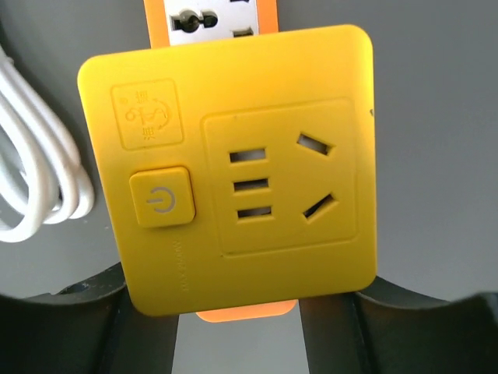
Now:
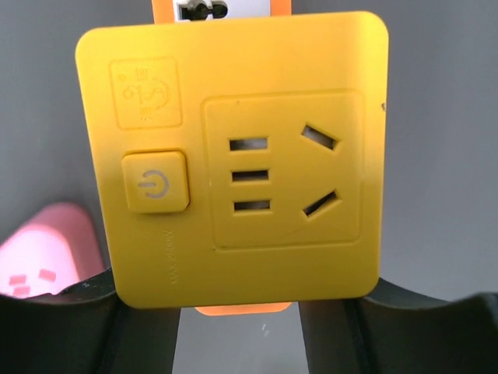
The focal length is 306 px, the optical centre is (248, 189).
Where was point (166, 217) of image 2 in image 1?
moved
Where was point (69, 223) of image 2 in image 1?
out of view
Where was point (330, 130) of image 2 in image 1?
moved
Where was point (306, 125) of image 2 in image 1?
moved
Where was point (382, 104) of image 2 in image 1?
moved
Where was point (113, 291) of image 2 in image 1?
on the gripper
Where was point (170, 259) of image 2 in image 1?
moved
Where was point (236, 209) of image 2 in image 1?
moved
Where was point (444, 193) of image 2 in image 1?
out of view
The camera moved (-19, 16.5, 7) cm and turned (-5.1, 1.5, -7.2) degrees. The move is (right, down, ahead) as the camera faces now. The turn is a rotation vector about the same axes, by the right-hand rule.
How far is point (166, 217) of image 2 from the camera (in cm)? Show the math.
In image 1: it moved, so can't triangulate
Depth ≈ 6.7 cm
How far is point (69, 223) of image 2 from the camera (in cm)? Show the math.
In image 1: out of view, so can't triangulate
Depth ≈ 15.4 cm
